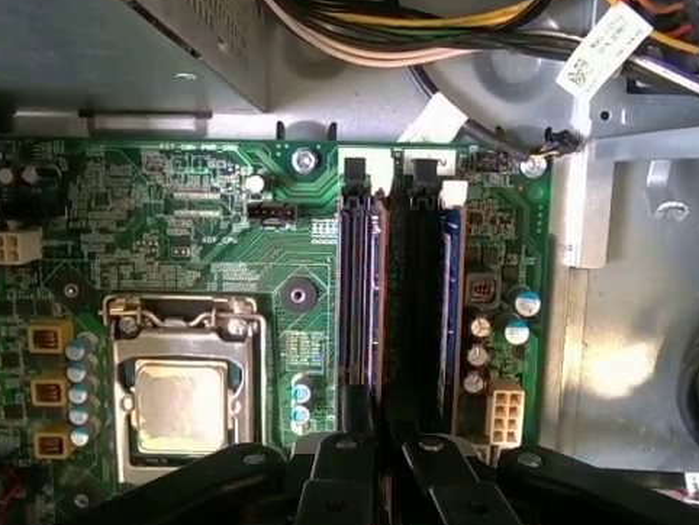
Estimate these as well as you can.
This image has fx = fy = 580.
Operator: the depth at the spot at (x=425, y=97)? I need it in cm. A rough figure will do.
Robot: 19
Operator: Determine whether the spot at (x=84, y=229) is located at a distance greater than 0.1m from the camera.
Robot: yes
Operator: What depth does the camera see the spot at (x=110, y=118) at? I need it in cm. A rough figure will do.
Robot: 18
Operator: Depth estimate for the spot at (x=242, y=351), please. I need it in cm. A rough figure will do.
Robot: 19
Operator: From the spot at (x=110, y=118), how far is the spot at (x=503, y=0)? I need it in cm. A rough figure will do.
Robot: 13
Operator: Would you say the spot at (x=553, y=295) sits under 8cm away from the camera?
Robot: no
